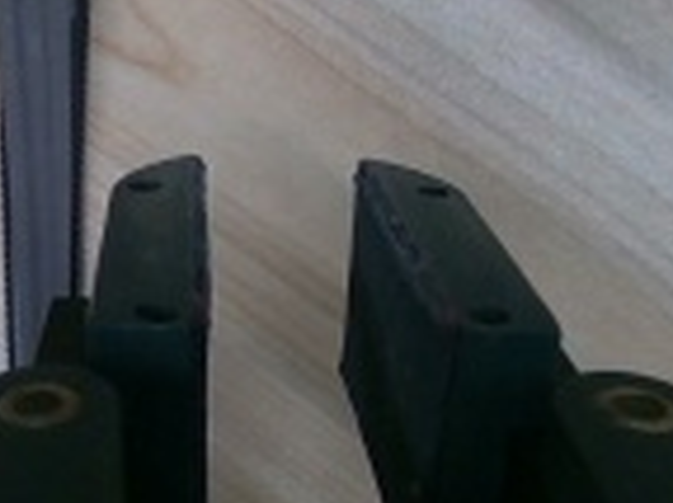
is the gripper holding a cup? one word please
no
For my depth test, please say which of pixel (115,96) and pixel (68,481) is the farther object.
pixel (115,96)
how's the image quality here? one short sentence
it's blurry and low-res, with the gripper looking quite dark.
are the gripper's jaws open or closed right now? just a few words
open, with a gap between
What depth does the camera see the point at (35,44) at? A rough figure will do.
around 12 cm
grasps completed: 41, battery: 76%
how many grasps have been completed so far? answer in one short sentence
41 grasps have been completed so far.
